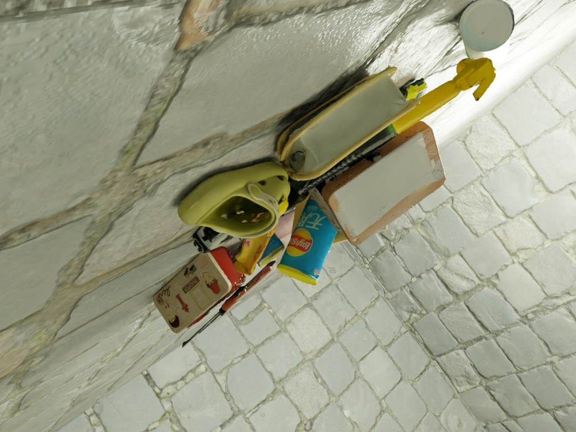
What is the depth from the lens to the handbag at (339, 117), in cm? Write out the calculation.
Edges: (277, 157), (396, 70)
Physical span parallel to the image plane ≈ 18.3 cm
Span in pixels = √((396 - 277)² + (157 - 70)²) = 147 px
Focal length ≈ 550 px
Depth = focal length · physical span / span in pixels = 550 · 18.3 / 147 = 68.5 cm
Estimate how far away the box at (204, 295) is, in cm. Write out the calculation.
Edges: (162, 316), (231, 259)
Physical span parallel to the image plane ≈ 16.5 cm
Span in pixels = √((231 - 162)² + (316 - 259)²) = 89 px
Depth = focal length · physical span / span in pixels = 550 · 16.5 / 89 = 102.0 cm
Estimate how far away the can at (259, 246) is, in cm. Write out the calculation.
Edges: (234, 265), (276, 235)
Physical span parallel to the image plane ≈ 8.7 cm
Span in pixels = √((276 - 234)² + (265 - 235)²) = 52 px
Depth = focal length · physical span / span in pixels = 550 · 8.7 / 52 = 92.0 cm
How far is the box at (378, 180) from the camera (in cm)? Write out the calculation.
Edges: (330, 221), (437, 148)
Physical span parallel to the image plane ≈ 19.0 cm
Span in pixels = √((437 - 330)² + (221 - 148)²) = 130 px
Depth = focal length · physical span / span in pixels = 550 · 19.0 / 130 = 80.4 cm
